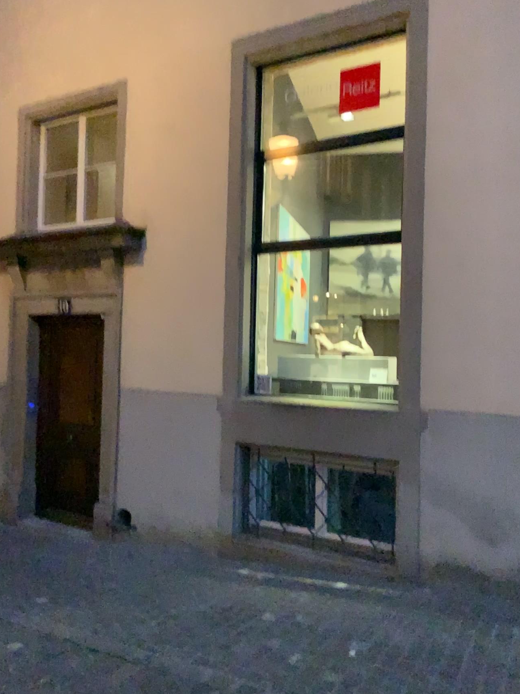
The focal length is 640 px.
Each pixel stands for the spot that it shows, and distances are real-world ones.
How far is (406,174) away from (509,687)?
338 cm

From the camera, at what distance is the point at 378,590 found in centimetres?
443

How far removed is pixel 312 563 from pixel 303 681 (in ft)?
5.87

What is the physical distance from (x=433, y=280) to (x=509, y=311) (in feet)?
1.94

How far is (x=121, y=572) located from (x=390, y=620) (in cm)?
214

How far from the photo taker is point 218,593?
4468mm

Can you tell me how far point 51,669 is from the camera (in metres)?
3.46

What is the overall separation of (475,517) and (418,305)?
1.56 metres

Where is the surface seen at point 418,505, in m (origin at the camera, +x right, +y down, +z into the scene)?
(1.17, 1.17, 4.77)

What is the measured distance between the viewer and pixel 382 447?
496cm

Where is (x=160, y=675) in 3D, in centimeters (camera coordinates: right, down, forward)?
(-51, 168, 334)

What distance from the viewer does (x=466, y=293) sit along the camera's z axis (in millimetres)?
4596

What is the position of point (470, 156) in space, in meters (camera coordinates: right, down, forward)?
(1.51, -1.37, 4.60)

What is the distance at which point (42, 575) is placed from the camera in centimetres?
497

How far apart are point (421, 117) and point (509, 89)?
0.62 meters

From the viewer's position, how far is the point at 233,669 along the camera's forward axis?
3392 millimetres

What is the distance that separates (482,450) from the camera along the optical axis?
14.8 feet

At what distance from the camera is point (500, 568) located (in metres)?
4.44
